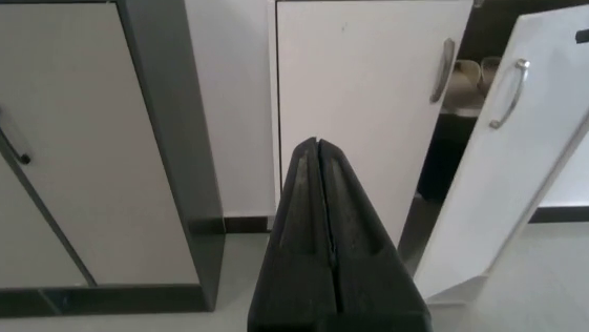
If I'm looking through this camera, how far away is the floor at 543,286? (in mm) 939 mm.
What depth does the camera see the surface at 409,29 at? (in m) 0.430 m from the camera.
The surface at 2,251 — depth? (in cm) 68.5 cm or so.
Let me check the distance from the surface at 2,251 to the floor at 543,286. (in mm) 1287 mm or so.
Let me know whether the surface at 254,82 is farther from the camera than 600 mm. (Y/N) Y.
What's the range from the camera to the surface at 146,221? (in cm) Maybe 63.3 cm.
